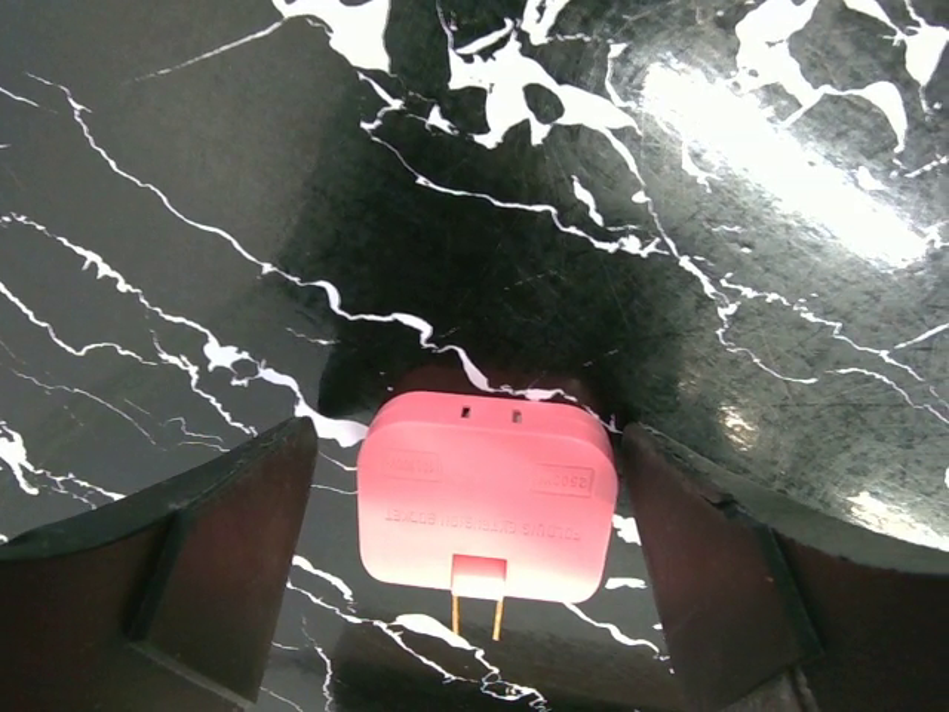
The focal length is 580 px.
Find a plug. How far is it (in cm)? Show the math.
Position in the image: (485, 496)
Opposite edges: (358, 505), (610, 529)
Apparent span = √((610 - 358)² + (529 - 505)²) = 253 px
Actual span ≈ 6.4 cm
Distance = focal length · actual span / apparent span = 580 · 6.4 / 253 = 14.7 cm
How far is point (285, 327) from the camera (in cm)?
14.8
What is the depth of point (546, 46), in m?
0.116
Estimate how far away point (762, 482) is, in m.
0.154
